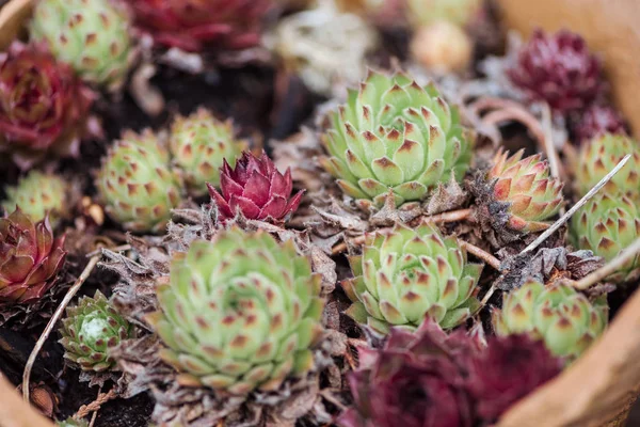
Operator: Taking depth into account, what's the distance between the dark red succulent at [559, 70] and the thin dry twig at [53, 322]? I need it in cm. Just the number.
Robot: 20.7
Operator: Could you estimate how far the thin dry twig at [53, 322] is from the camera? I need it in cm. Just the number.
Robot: 32.5
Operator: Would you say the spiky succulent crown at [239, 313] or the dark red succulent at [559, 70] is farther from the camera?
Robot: dark red succulent
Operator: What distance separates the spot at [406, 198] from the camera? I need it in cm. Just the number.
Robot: 32.9
